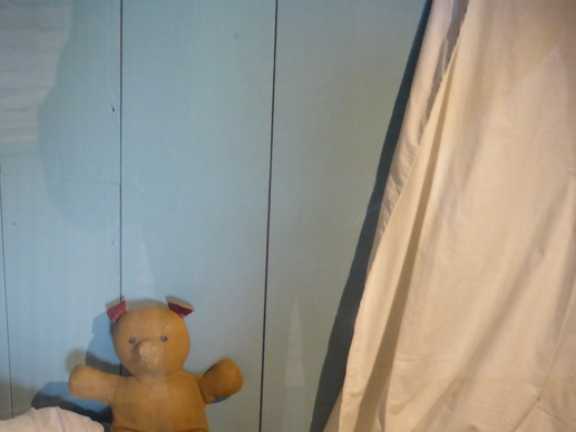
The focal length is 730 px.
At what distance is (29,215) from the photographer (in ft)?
3.65

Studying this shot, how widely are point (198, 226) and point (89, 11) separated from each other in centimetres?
36

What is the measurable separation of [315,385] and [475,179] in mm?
422

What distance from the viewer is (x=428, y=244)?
105 cm

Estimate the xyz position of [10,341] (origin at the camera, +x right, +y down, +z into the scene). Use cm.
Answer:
(-46, 21, 116)

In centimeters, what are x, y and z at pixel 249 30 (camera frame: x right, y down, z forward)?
(-6, -27, 107)

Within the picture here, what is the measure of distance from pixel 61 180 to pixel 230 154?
0.26 m

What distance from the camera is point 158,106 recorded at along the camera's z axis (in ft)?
3.58

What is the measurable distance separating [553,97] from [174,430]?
0.72m

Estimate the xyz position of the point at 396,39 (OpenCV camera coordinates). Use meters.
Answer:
(0.15, -0.24, 1.06)

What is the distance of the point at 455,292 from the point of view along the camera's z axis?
107 centimetres

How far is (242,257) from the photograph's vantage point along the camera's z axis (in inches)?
45.2

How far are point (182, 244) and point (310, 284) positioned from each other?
0.69 ft

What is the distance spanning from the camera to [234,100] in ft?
3.58

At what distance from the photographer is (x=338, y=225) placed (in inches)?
44.5

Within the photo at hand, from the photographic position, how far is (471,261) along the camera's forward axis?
105 cm

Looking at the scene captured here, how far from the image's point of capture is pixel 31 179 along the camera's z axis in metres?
1.10

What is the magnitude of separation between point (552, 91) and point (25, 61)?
0.73m
